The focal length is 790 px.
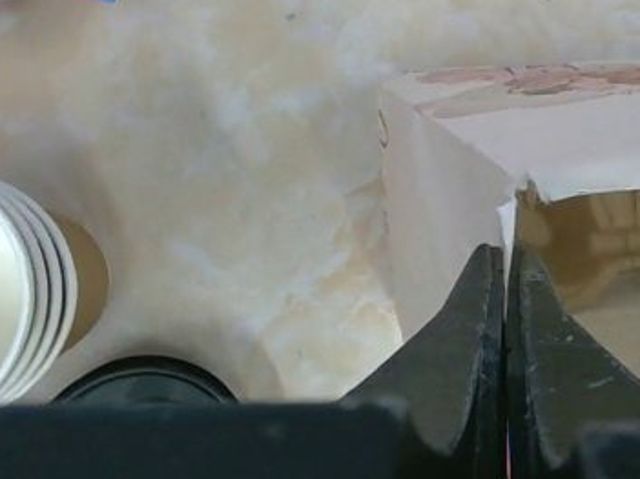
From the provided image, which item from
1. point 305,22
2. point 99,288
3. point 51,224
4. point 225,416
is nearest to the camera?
point 225,416

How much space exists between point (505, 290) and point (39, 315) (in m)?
0.198

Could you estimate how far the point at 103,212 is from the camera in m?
0.400

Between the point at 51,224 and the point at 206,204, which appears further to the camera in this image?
the point at 206,204

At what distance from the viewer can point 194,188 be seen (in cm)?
39.8

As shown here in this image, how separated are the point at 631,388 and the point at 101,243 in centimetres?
34.6

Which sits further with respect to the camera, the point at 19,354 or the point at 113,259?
the point at 113,259

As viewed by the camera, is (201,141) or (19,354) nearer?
(19,354)

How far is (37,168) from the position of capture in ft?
1.318

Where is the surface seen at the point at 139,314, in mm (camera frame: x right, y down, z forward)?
(-80, 34, 399)

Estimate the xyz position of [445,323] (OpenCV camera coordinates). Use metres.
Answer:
(0.017, 0.011, 0.107)

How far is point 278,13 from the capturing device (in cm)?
39.7

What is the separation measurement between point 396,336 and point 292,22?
16.3 cm

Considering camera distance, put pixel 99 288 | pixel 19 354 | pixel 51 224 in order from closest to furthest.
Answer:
pixel 19 354 → pixel 51 224 → pixel 99 288

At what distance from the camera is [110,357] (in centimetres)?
40.0

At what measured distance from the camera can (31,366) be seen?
292 mm

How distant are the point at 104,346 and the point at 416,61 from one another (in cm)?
19.9

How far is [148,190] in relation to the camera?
399mm

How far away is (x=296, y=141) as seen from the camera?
1.300 ft

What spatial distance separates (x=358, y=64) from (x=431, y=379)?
32.4 cm

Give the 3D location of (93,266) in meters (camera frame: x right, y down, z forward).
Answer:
(-0.090, 0.010, 0.358)

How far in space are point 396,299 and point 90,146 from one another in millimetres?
161

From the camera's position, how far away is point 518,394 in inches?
3.25
